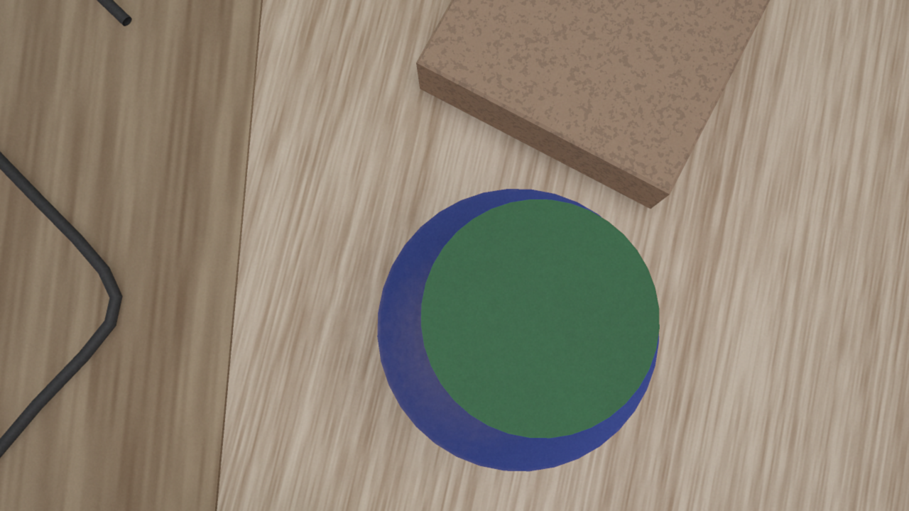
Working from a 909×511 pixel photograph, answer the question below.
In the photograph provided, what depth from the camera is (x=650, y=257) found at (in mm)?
221

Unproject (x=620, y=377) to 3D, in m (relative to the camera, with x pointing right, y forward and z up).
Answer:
(0.021, 0.098, -0.015)

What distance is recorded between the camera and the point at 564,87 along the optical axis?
0.20 m

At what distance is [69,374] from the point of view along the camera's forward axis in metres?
0.21

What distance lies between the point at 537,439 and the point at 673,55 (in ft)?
0.41

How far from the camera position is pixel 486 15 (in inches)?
8.15

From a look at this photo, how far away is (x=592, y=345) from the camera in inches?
3.87

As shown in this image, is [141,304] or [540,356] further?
[141,304]

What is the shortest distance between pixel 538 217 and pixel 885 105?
17.3 cm

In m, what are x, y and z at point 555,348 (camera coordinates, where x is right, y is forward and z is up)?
(0.013, 0.098, -0.012)

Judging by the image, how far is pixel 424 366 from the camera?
0.12 meters

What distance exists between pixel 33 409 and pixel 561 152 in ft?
0.52

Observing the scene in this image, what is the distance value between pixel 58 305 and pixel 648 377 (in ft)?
0.55

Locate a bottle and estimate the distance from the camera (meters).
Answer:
(518, 329), 0.099 meters

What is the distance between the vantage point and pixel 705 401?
216mm

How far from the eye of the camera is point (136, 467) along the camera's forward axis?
0.21 m

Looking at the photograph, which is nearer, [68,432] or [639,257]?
[639,257]

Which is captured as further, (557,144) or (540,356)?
(557,144)
